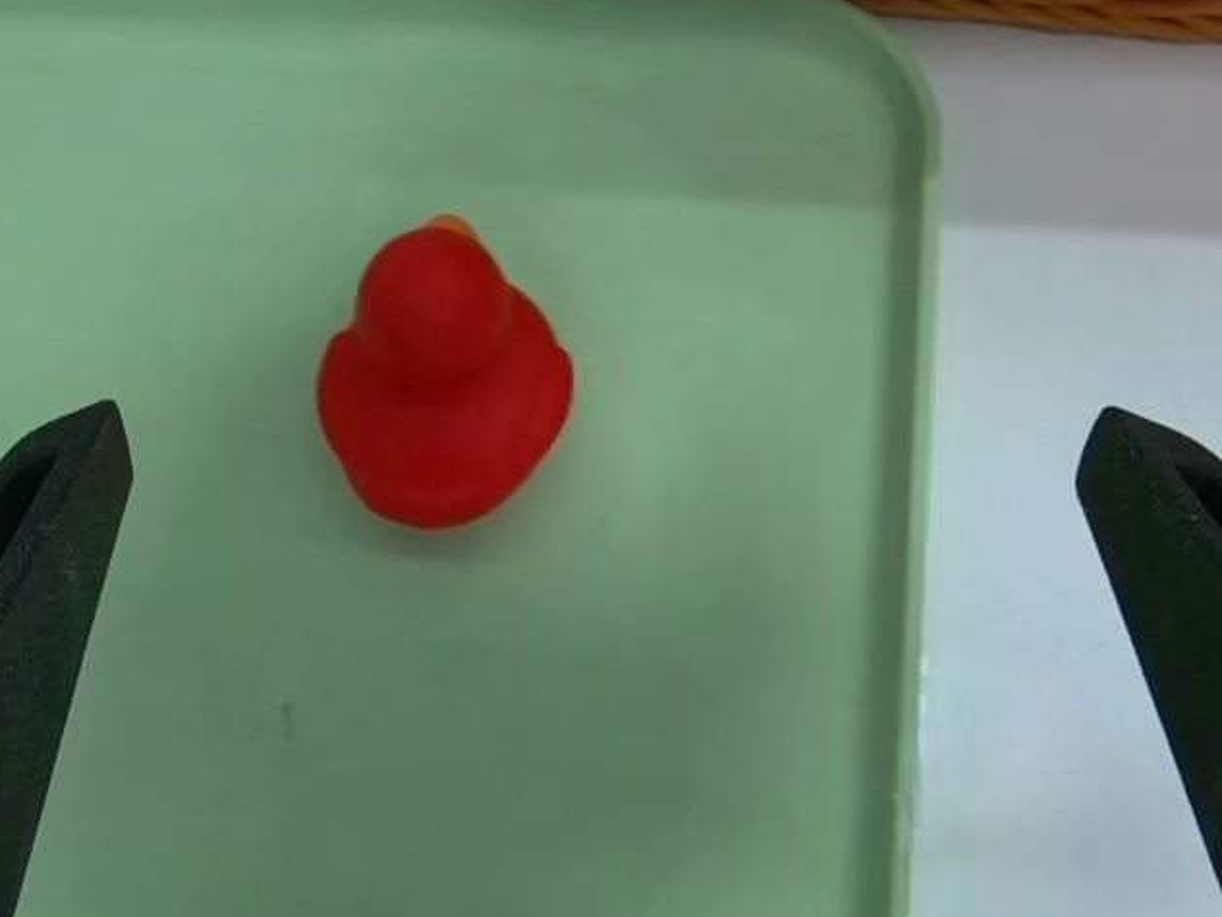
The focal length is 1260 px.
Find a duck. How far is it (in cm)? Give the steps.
Position in the image: (443, 379)
Opposite edges: (339, 463), (530, 300)
Size in pixels = √((530 - 339)² + (463 - 300)²) = 251 px
Physical size ≈ 4.4 cm
Distance = focal length × physical size / size in pixels = 1260 × 4.4 / 251 = 22.1 cm
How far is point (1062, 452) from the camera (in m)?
0.231
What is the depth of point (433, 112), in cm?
26.5
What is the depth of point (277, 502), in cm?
24.4
